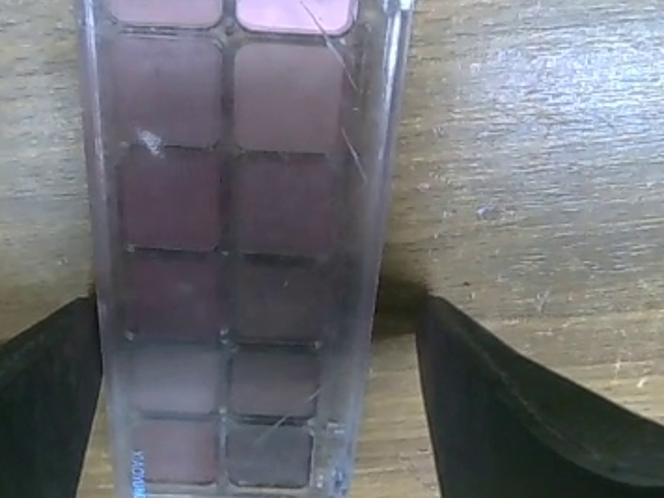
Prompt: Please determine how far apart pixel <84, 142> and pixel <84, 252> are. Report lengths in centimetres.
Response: 2.5 centimetres.

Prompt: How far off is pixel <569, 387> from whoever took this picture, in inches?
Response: 3.9 inches.

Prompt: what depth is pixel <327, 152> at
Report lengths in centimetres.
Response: 13.0 centimetres.

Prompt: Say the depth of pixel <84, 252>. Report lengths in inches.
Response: 5.6 inches.

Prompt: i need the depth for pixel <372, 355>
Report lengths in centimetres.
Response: 15.9 centimetres.

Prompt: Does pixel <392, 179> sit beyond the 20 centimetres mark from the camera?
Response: No.

